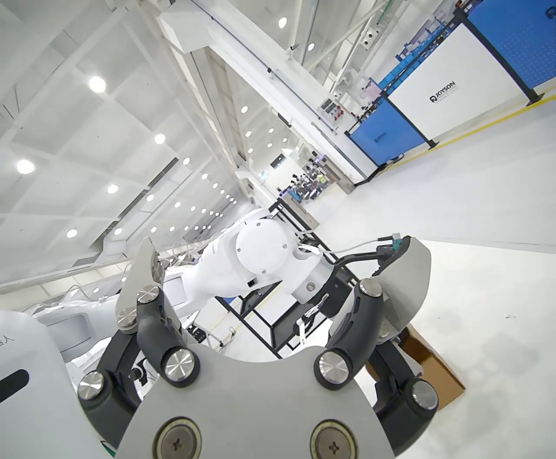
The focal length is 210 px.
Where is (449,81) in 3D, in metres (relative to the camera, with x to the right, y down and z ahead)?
(2.223, -1.751, 2.323)

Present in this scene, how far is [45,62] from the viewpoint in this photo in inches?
87.27

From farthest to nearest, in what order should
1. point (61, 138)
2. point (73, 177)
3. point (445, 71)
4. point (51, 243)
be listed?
point (51, 243), point (73, 177), point (61, 138), point (445, 71)

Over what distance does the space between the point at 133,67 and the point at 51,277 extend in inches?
167.89

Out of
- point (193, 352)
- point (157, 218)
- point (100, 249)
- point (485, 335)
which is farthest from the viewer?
point (157, 218)

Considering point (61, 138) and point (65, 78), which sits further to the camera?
point (61, 138)

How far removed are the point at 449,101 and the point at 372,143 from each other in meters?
1.282

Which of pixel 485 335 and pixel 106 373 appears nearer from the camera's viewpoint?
pixel 106 373

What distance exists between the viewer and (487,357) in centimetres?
27.8

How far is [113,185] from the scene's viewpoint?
407.1 centimetres

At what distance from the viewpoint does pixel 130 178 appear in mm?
4285

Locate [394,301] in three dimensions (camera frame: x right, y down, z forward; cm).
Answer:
(4.6, 2.8, 7.5)

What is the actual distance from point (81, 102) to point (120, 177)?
5.065ft

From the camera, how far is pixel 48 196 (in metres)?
3.239

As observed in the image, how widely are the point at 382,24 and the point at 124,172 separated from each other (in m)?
5.875

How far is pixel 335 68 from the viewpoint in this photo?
16.199 feet

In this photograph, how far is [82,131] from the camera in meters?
3.068

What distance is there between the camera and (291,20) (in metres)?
3.915

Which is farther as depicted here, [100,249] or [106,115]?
[100,249]

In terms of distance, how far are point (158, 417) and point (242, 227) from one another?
0.244 m

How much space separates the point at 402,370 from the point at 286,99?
424.8 cm

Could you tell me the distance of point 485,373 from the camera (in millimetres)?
266

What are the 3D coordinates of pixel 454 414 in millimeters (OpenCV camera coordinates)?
(262, 264, 259)
